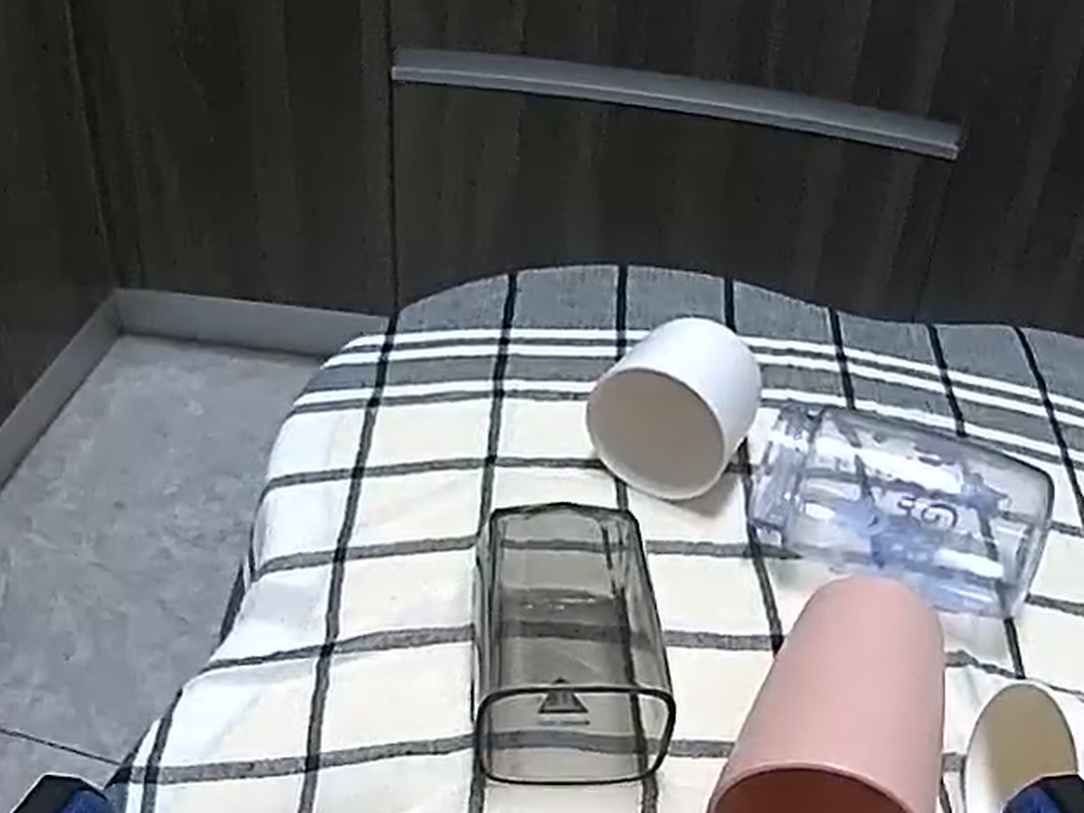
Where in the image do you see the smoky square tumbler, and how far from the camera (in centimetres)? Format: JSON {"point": [567, 669], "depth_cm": 40.6}
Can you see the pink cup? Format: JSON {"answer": true}
